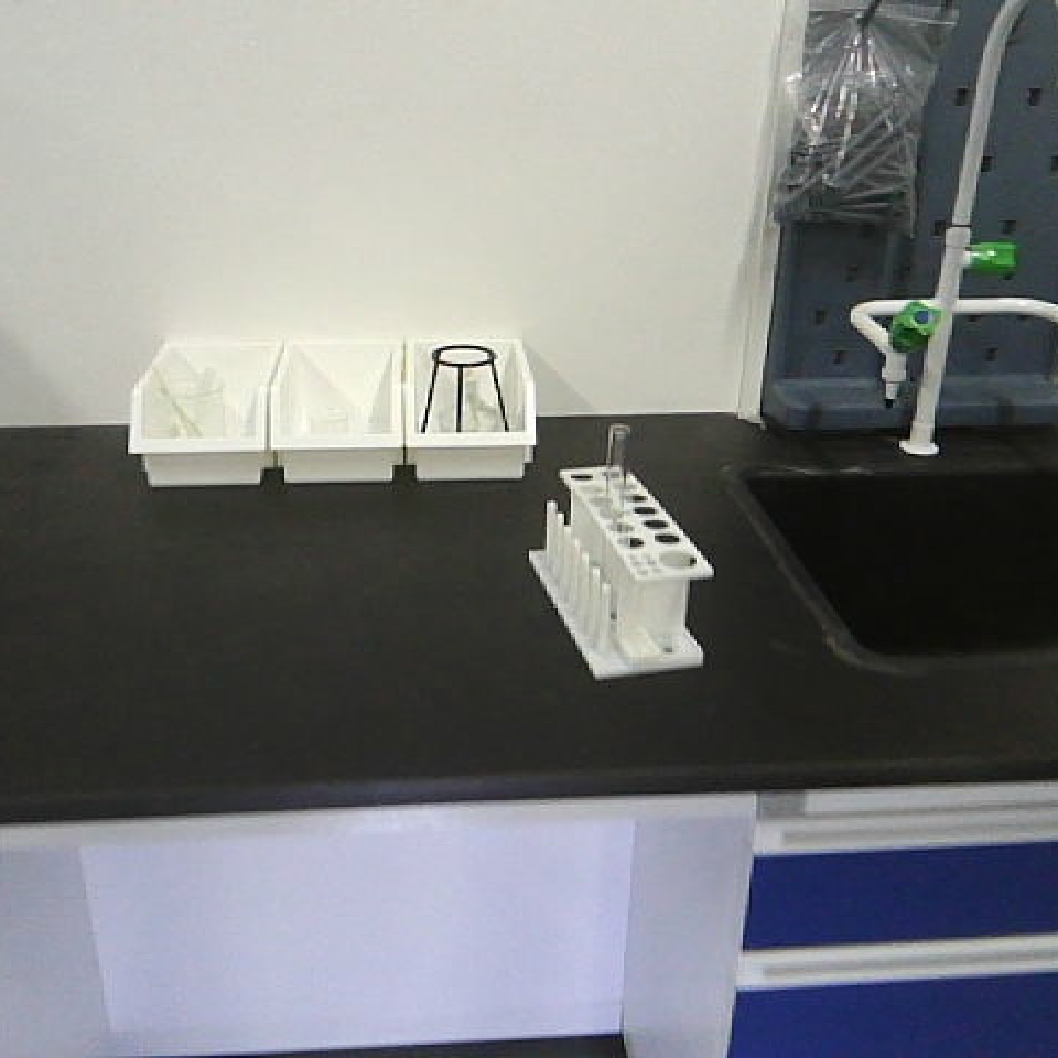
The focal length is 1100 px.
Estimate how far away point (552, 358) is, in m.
1.481
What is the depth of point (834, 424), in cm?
142.8
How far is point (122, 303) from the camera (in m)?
1.433
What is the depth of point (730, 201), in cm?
141.2
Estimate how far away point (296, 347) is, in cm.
145.4
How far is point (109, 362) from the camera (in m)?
1.460
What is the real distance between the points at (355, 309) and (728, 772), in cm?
82.6
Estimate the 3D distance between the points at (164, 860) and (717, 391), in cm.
94.1
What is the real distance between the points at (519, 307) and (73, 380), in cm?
60.2
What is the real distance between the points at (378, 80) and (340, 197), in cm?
14.6
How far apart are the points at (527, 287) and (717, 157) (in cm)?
28.6
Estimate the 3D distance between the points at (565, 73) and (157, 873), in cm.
109.5
